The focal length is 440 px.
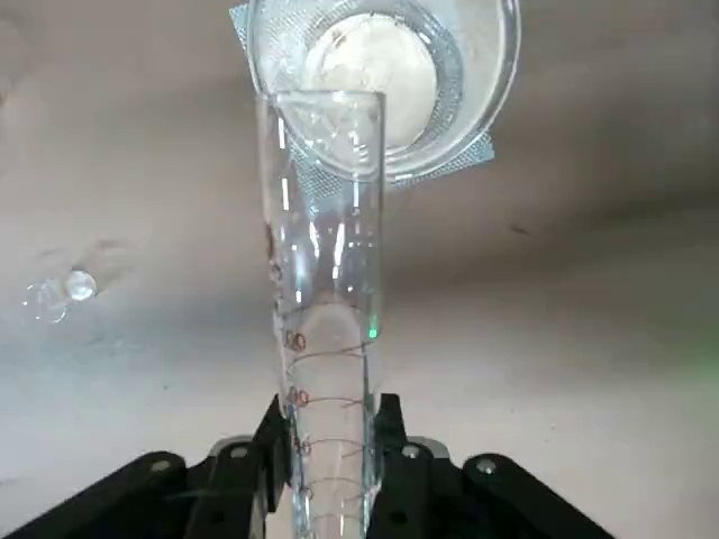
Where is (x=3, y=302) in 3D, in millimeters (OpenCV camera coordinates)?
(-364, 27, 440)

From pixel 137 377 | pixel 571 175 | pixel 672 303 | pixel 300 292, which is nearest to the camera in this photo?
pixel 300 292

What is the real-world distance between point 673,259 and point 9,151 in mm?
631

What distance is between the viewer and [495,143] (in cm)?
38.8

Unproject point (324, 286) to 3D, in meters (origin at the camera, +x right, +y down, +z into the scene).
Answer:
(-0.010, 0.003, 0.116)

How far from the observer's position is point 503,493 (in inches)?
3.65

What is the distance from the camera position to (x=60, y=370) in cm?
46.1

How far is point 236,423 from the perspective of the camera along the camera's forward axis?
0.477m

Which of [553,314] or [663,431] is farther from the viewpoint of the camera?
[663,431]

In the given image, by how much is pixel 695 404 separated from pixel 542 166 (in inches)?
12.31

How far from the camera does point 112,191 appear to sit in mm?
406

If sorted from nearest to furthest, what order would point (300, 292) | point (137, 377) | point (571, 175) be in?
point (300, 292) < point (571, 175) < point (137, 377)

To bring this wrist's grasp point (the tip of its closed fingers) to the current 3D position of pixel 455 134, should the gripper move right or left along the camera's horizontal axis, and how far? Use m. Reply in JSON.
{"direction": "right", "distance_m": 0.065}

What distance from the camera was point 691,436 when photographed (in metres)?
0.472

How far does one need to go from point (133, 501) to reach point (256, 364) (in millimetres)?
372

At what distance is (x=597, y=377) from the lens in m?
0.453

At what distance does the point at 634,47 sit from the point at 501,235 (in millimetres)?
188

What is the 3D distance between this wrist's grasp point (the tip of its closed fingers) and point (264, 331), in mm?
303

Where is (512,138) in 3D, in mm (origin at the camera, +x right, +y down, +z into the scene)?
(135, -122, 387)

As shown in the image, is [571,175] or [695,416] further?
[695,416]

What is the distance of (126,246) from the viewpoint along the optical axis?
1.382 ft

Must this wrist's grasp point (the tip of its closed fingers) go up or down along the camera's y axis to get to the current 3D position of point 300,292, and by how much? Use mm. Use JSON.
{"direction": "up", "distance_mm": 46}

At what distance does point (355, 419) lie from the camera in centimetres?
12.3

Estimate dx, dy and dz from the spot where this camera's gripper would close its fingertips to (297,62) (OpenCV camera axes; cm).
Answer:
(-2.8, -17.3, 9.2)

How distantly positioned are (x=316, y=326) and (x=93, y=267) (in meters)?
0.401

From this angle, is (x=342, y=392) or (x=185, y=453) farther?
(x=185, y=453)

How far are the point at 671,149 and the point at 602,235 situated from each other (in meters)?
0.092
